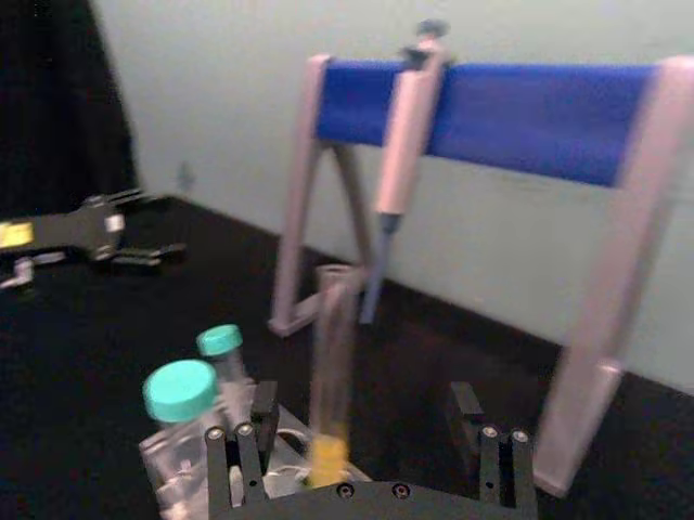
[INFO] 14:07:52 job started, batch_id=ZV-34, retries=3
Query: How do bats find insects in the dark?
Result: Many bats make high-pitched calls and listen for the echoes that bounce off insects.
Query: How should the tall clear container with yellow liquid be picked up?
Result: Grip it gently and keep it upright so the liquid doesn't spill.
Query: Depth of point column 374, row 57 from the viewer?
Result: About 47.1 centimeters
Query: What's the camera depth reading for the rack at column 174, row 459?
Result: About 23.2 centimeters
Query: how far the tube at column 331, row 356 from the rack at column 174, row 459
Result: About 10.9 centimeters
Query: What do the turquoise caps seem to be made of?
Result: Plastic, by the look of it.
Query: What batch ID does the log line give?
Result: ZV-34
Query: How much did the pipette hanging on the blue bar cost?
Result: The photo can't show what the pipette cost.
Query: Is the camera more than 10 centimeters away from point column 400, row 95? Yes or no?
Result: Yes
